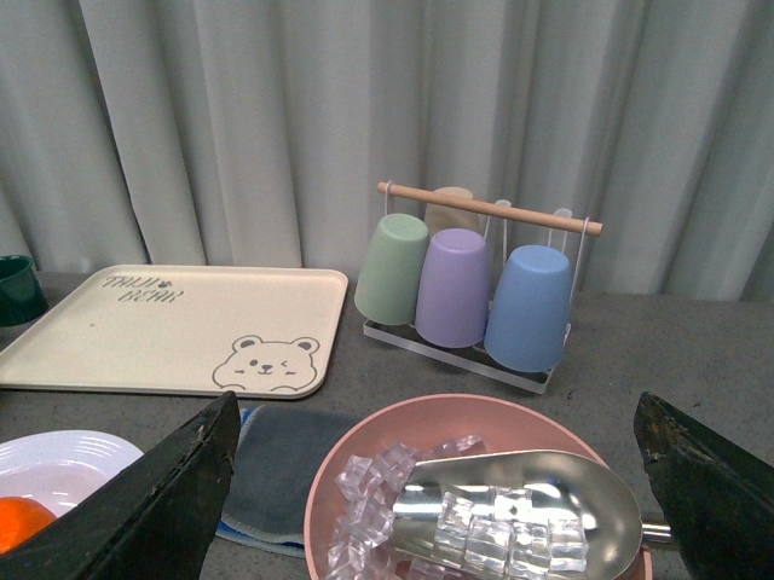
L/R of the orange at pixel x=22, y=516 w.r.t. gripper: left
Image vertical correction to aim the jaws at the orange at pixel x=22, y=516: down
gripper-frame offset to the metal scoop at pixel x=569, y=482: 10.5cm to the right, then 18.1cm down, then 12.5cm forward
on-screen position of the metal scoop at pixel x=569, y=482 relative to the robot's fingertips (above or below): below
